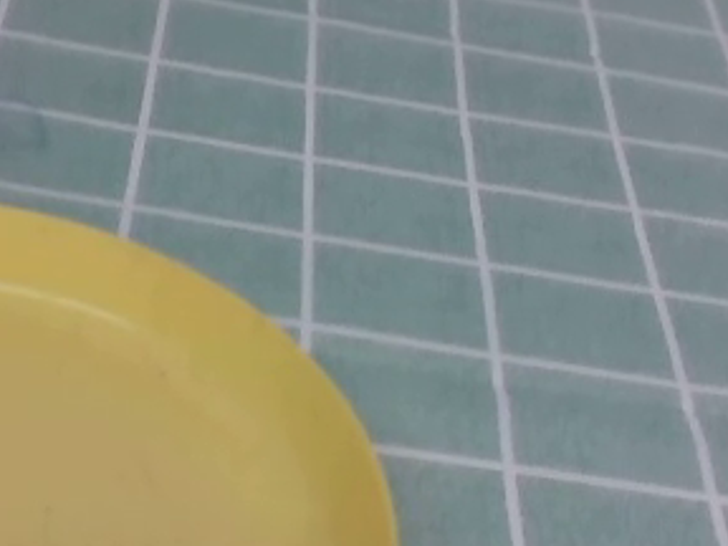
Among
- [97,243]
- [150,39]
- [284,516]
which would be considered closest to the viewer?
[284,516]

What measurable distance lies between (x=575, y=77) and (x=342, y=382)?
0.17 metres

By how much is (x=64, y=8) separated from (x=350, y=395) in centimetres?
17.4

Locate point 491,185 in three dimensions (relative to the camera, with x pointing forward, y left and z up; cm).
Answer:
(44.1, -3.6, 2.5)

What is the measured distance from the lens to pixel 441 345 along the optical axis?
15.01 inches

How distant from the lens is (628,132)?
0.48 meters

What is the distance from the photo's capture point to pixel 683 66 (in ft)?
1.69

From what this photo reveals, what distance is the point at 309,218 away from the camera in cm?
41.1

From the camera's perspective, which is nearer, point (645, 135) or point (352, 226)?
point (352, 226)

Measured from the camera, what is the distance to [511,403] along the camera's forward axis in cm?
37.0

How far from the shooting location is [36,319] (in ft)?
1.16

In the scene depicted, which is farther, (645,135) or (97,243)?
(645,135)

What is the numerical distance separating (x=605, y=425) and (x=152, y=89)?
6.47 inches

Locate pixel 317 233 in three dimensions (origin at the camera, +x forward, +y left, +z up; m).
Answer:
(0.405, 0.012, 0.010)

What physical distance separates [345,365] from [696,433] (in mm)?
87

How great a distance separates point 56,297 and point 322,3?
17.7cm

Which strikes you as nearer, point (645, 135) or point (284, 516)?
point (284, 516)

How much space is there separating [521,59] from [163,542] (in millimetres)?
243

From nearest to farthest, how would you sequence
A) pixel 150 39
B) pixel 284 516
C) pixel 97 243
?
pixel 284 516
pixel 97 243
pixel 150 39

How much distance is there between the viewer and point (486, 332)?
390 millimetres

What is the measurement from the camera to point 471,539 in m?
0.33

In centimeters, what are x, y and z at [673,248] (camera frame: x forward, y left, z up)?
(43.5, -8.6, 0.6)

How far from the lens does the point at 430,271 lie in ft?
1.32
